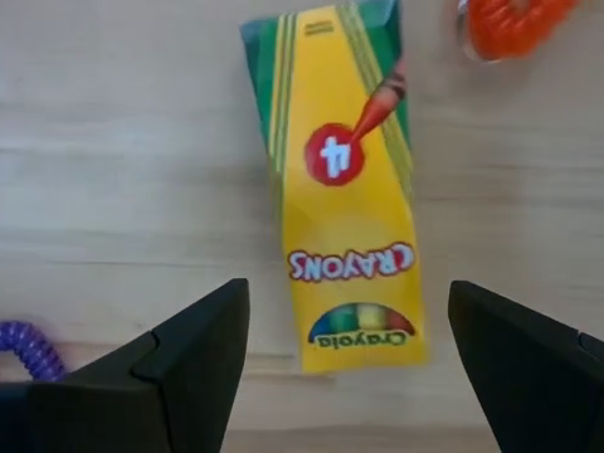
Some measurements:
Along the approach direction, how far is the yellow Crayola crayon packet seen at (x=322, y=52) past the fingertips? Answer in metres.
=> around 0.009m
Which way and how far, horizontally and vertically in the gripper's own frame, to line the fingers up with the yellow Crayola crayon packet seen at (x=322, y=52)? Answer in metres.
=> left by 0.007m, then up by 0.062m
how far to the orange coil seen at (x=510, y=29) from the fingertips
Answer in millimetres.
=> around 80mm
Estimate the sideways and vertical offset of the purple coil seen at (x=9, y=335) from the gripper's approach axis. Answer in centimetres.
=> left by 11.1cm, then down by 2.4cm
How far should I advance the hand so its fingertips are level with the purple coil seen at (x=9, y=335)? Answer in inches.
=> around 0.7in
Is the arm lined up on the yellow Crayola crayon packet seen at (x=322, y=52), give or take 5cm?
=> nope
